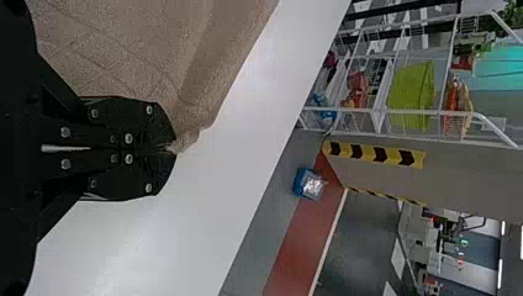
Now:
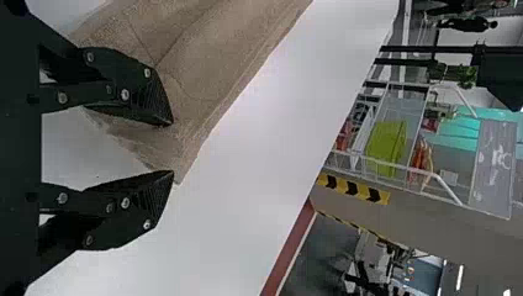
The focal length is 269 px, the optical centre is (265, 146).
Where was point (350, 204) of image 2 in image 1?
[381, 171]
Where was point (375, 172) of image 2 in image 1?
[403, 126]
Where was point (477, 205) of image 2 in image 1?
out of view
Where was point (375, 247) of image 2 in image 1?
[420, 222]
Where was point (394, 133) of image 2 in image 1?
[418, 78]
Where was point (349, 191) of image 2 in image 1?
[377, 158]
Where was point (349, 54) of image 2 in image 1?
out of view
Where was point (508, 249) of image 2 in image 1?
out of view
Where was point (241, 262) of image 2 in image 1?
[177, 203]
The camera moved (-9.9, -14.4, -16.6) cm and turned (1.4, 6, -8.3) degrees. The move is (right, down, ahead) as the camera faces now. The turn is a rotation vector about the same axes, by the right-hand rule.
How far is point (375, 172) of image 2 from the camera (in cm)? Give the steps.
Same point in image 1: (403, 126)
Lens distortion: small
Without the rotation = (403, 126) rotated by (-1.4, -6, 8.3) degrees = (370, 151)
Shift in y = 151 - 172 = -21 px
Pixels from centre = 151 - 146 = 5 px
Depth = (focal length * move down - pixels from centre * move ahead) / shift = (269 * (-14.4) - 5 * (-16.6)) / (-21) = (-3873.6 - (-83)) / (-21) = -3790.6 / (-21) = 180.5 cm
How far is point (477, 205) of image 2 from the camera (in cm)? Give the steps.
Same point in image 1: out of view, so can't triangulate
Estimated depth ~ 154.2 cm
